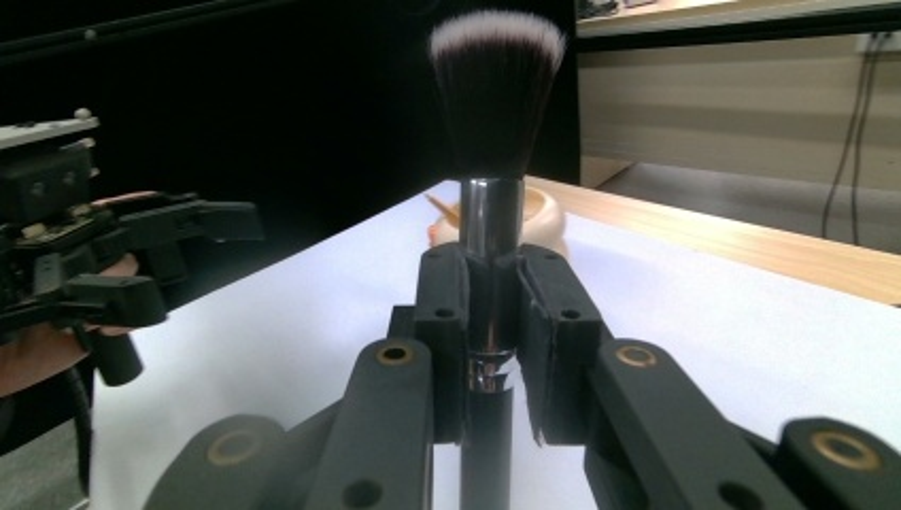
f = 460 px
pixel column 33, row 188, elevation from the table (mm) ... 207
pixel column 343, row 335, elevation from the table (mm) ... 0
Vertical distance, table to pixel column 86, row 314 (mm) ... 160
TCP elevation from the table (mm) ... 186
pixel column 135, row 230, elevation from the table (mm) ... 168
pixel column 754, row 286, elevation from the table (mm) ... 0
